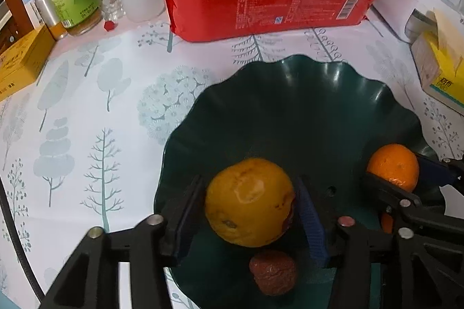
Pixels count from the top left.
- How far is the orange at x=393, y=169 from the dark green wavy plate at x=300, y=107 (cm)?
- 9.4 cm
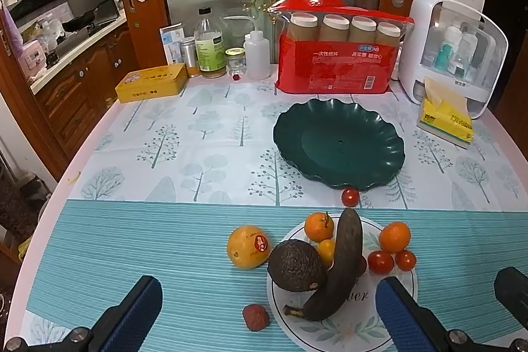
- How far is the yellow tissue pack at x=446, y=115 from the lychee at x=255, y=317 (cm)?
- 54.7 cm
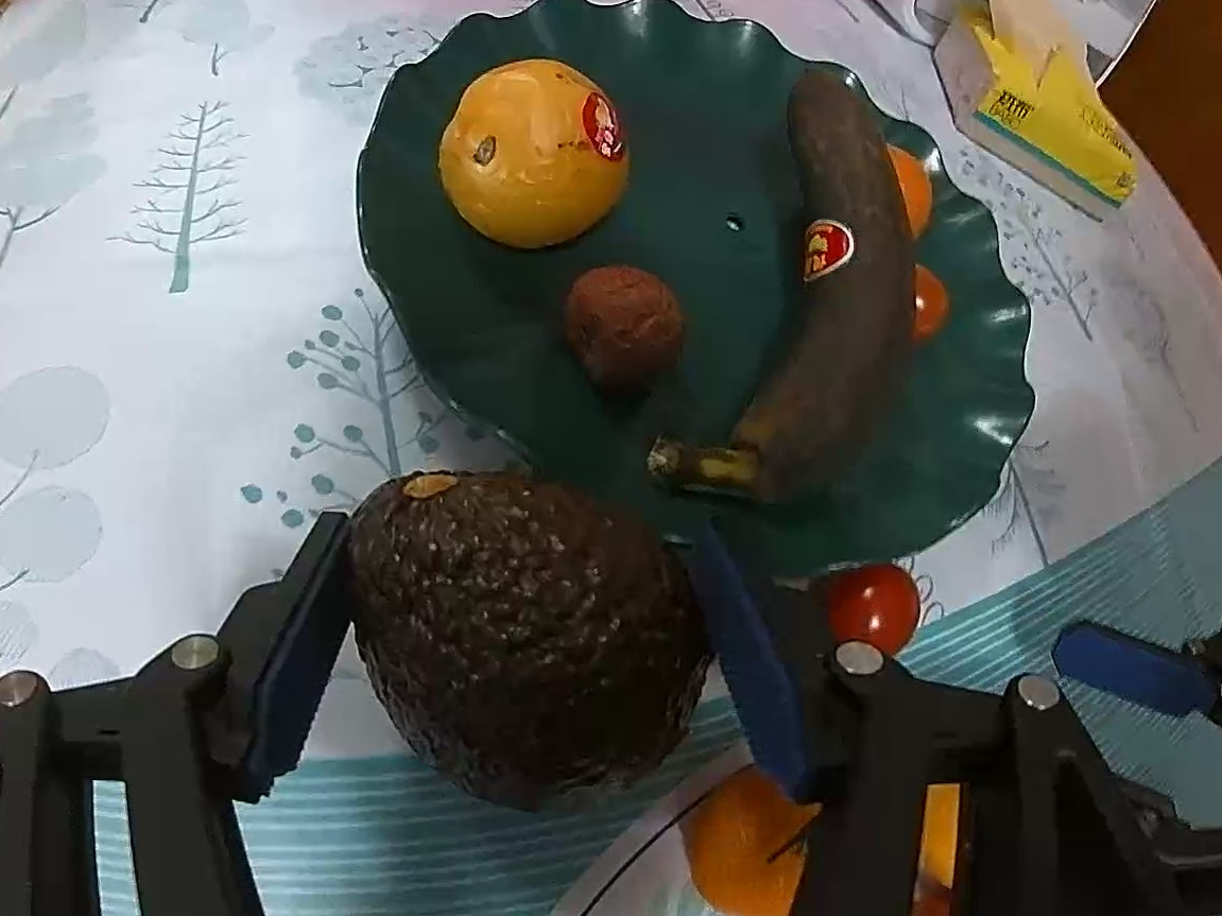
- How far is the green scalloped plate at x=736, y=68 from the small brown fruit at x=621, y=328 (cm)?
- 17.3 cm
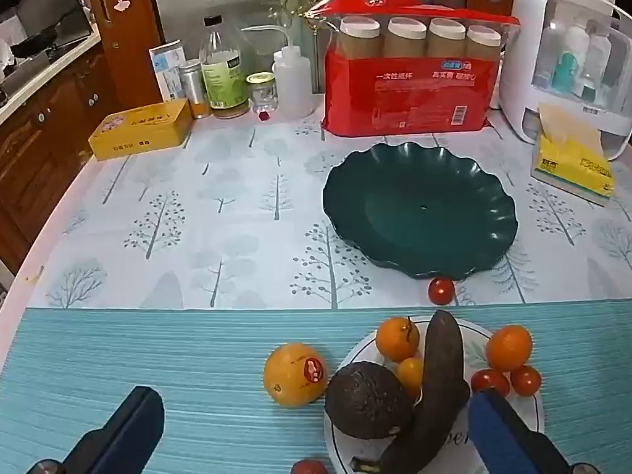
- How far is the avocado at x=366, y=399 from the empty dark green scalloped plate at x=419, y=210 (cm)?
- 27.3 cm
